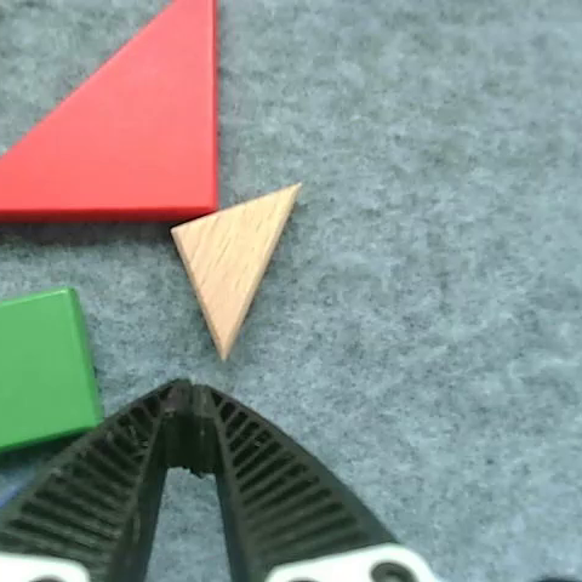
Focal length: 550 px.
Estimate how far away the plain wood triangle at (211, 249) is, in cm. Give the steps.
Physical size ≈ 2.4 cm
Edge pixels: (172, 233), (263, 272)
Apparent size = √((263 - 172)² + (272 - 233)²) = 99 px
Distance from the camera = focal length · physical size / apparent size = 550 · 2.4 / 99 = 13.3 cm
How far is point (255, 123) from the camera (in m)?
0.148
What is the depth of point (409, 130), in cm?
14.8
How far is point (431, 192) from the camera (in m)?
0.145
